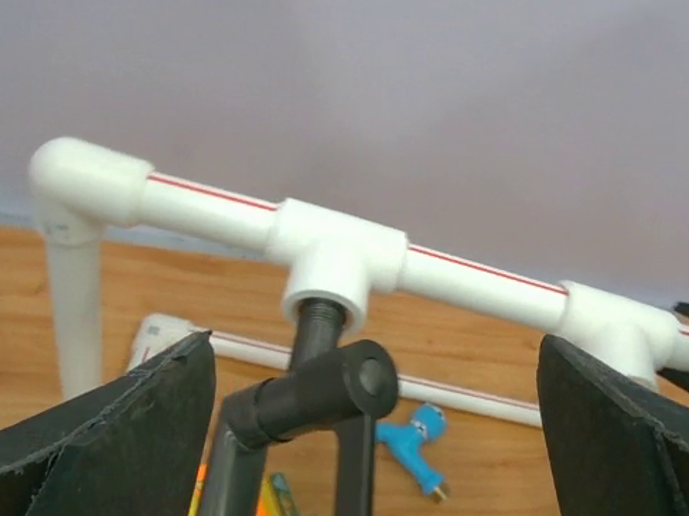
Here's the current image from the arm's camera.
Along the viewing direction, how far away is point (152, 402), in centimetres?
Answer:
Roughly 10.8 cm from the viewpoint.
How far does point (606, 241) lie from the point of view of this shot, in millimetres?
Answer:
It's roughly 853 mm from the lens.
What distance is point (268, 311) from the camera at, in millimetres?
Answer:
Point (268, 311) sits about 747 mm away.
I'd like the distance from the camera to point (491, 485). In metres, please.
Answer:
The camera is 0.661 m from point (491, 485).
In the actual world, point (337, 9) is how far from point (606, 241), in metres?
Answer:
I'd say 0.507 m.
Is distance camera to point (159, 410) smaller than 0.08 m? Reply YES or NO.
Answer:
NO
